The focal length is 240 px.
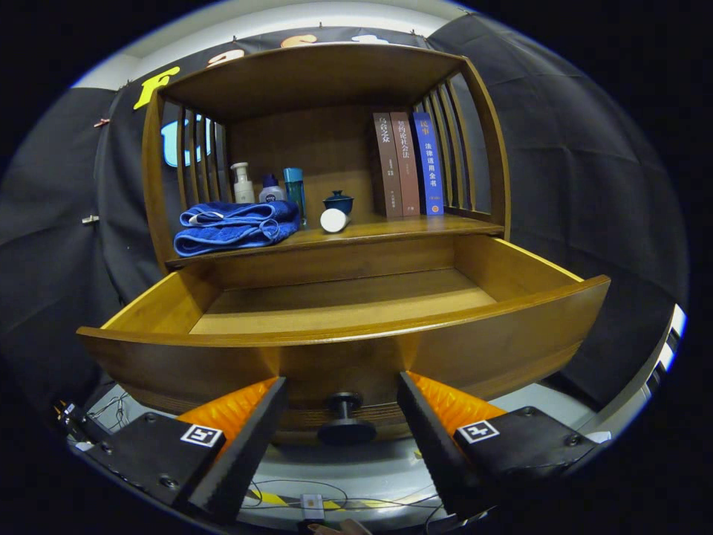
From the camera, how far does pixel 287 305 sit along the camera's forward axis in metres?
0.382

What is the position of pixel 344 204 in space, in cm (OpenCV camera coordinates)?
(-2.5, -15.8, 51.8)

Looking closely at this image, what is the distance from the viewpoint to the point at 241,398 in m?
0.097

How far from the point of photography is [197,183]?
396mm

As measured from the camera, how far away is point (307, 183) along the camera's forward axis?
60.8cm

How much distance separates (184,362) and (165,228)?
0.969 feet

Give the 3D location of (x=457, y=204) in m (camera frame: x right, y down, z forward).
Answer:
(0.213, -0.151, 0.464)

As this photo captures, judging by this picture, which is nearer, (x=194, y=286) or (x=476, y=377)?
(x=476, y=377)

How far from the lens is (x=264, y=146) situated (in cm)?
55.4

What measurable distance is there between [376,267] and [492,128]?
14.13 inches

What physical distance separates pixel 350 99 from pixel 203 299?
0.646 m

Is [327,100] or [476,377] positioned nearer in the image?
[476,377]

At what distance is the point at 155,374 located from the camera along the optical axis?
0.123 metres

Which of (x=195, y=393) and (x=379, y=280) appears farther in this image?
(x=379, y=280)

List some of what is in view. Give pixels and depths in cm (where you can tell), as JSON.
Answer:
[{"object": "drawer", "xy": [342, 312], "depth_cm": 35.2}, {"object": "blue towel", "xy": [235, 225], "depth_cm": 31.0}, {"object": "white cylinder", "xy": [334, 221], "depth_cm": 34.4}, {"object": "knob", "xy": [345, 423]}]

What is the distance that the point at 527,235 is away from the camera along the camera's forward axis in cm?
77.6

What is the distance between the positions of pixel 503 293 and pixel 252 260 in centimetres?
43.9

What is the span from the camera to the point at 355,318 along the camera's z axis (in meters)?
0.336
